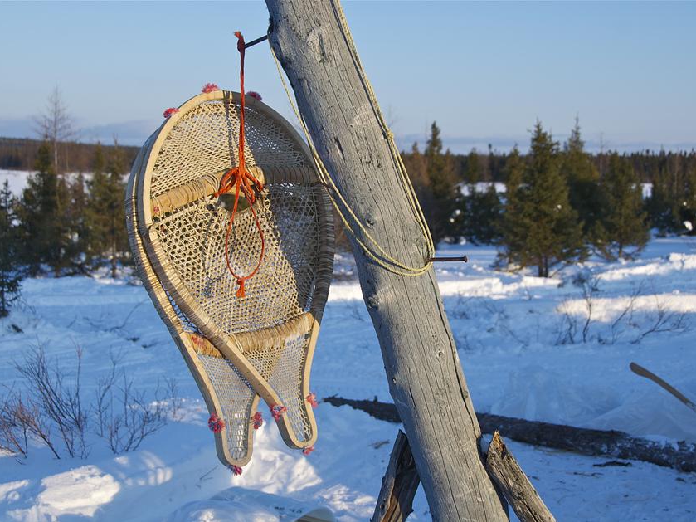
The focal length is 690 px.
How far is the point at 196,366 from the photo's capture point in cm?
260

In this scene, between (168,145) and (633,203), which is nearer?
(168,145)

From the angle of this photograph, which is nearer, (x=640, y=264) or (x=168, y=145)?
(x=168, y=145)

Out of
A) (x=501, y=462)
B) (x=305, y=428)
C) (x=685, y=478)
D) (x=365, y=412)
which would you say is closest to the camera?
(x=501, y=462)

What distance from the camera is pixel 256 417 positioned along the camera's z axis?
2.84 m

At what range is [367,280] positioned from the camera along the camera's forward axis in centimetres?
250

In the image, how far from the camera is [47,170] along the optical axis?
20356 millimetres

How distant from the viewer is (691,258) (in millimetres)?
15664

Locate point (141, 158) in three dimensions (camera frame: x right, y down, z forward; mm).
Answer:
(-765, -381, 2526)

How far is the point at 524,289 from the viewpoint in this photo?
13193mm

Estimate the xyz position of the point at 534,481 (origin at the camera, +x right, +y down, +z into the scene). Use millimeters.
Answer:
(1192, 1410, 4420)

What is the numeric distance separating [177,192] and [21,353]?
8696 mm

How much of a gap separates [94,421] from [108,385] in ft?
1.98

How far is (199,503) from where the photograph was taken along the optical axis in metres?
3.31

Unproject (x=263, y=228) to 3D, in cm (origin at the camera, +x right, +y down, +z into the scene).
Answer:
(-36, -14, 294)

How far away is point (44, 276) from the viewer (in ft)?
64.2

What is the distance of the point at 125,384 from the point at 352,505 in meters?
3.79

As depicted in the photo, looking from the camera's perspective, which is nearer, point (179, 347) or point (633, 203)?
point (179, 347)

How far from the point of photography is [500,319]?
9859mm

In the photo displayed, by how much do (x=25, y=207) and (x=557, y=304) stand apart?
16129mm

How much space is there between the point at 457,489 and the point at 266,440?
2755mm

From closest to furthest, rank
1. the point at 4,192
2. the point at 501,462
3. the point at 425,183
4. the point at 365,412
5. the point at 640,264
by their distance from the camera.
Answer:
1. the point at 501,462
2. the point at 365,412
3. the point at 640,264
4. the point at 4,192
5. the point at 425,183

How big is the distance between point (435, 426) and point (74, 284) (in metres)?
15.1
